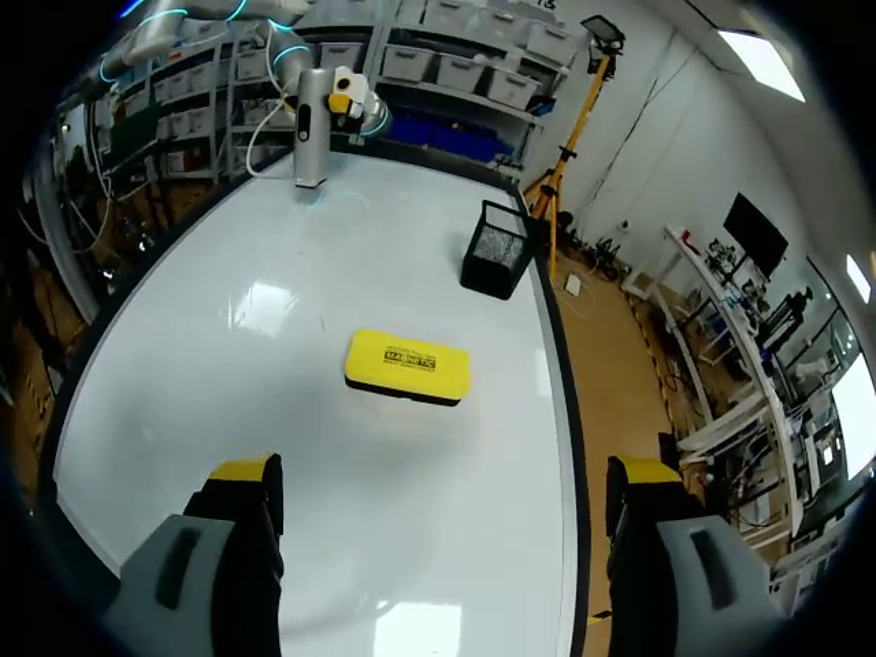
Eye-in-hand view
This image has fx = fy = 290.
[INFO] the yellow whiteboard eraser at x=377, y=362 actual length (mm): 111
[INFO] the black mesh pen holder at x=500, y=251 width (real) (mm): 75
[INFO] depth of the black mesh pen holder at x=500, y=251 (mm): 327
